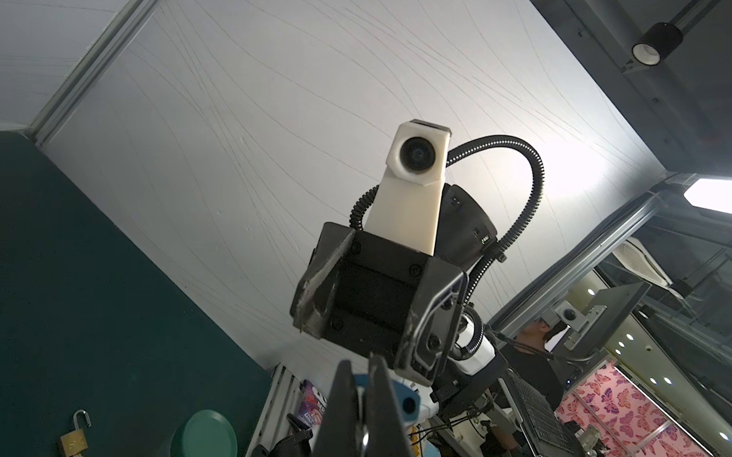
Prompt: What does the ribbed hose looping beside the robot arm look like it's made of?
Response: It looks like flexible black corrugated plastic.

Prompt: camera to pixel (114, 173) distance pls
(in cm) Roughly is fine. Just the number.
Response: 72

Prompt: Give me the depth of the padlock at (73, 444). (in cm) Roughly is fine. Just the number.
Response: 41

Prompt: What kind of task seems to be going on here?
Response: It looks like a robot arm is set up to handle small objects on a table, though the exact task isn't clear.

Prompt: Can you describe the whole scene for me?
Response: A tilted view shows a robot arm with a small camera and a dark gripper in front of a creased white backdrop. A dark green surface on the left holds an open padlock and a round green object. To the right there is a person in dark clothing near some equipment, with ceiling lights and a pink patterned surface in the background.

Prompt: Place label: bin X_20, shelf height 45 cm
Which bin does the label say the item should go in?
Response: The label says it should go in bin X_20.

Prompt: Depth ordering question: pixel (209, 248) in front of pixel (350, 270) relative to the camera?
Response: No.

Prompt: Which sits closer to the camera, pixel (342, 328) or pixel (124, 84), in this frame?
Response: pixel (342, 328)

